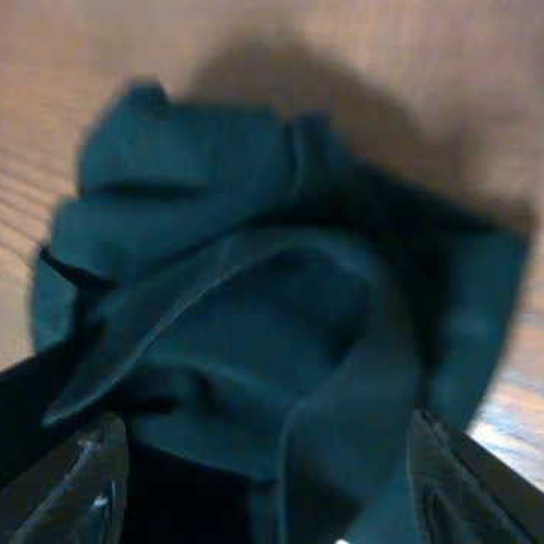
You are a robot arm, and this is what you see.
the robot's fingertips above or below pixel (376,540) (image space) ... above
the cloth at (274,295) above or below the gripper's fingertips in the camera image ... above
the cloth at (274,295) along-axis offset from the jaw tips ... 101 millimetres
